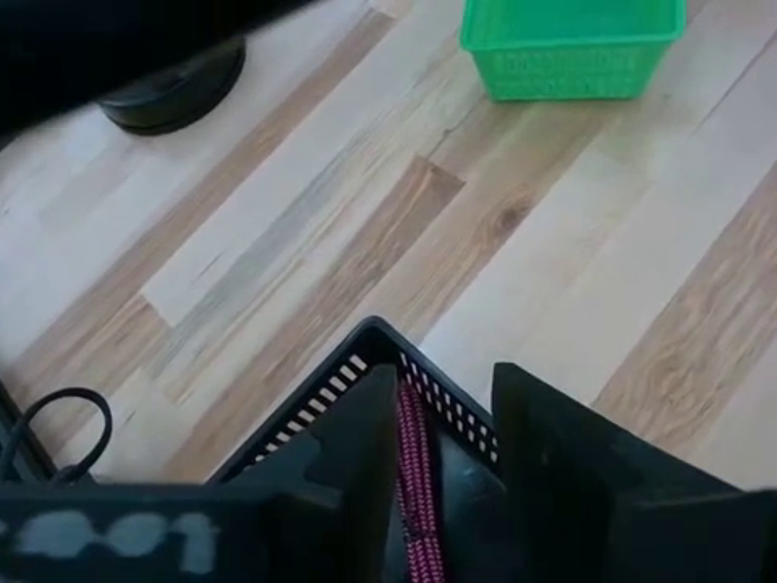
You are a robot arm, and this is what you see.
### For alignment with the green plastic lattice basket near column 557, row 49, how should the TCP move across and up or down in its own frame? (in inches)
right by 2.8 inches and up by 3.3 inches

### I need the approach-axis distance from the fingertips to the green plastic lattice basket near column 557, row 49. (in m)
approx. 0.209 meters

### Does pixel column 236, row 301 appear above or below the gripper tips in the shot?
above

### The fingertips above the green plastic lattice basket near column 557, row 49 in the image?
no

